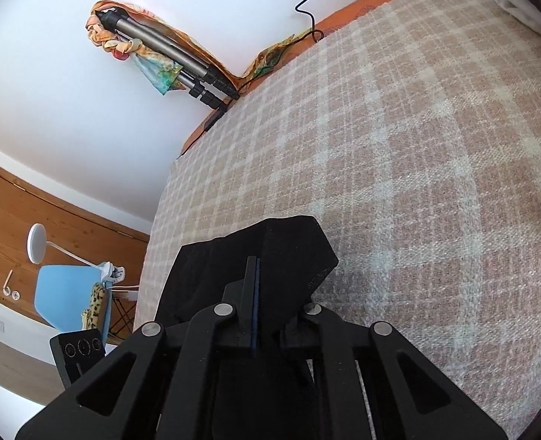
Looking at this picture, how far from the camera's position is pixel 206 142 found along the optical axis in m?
0.402

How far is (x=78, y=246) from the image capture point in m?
1.158

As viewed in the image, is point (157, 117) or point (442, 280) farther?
point (157, 117)

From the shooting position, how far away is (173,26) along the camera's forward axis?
10.48 inches

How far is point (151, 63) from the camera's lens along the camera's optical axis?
0.943 feet

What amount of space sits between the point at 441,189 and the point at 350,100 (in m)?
0.107

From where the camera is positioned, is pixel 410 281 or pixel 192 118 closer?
pixel 410 281

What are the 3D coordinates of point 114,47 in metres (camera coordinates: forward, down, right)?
(0.231, -0.279, -0.254)

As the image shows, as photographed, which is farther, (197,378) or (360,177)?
(360,177)

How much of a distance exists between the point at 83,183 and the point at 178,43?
1218mm

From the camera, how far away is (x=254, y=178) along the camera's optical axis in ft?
0.747

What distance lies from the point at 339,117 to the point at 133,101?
555 mm

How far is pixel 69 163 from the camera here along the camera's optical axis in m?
0.805

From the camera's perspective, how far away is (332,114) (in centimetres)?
17.1

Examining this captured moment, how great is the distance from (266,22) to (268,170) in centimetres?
27.3

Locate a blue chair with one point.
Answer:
(62, 295)

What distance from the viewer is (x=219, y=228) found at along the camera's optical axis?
249 millimetres

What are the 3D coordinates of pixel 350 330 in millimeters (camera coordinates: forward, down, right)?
(72, 39, 29)
